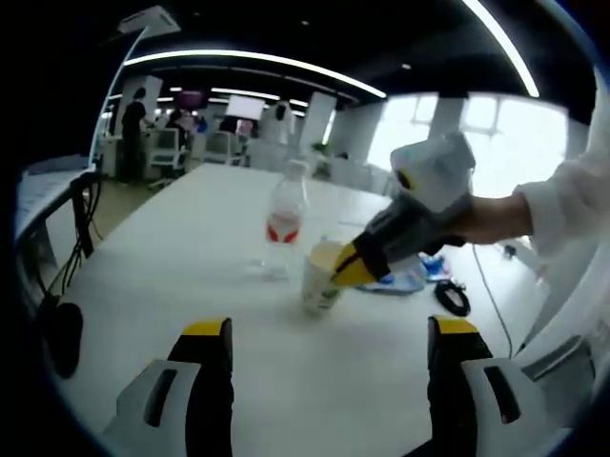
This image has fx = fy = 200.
Prompt: Where in the image do you see the white table, and how far from the camera (in cm)?
Response: x=181, y=267, 25 cm

Prompt: Locate a pale paper cup with one point.
Response: x=319, y=278

Prompt: The spot at pixel x=440, y=114 — depth? Report lengths in cm. Reply in plain English.
Response: Depth: 249 cm.

Prompt: How far does the spot at pixel x=183, y=245 lie from the point of view of this shot? Report lengths in cm. Reply in plain English.
Response: 30 cm.

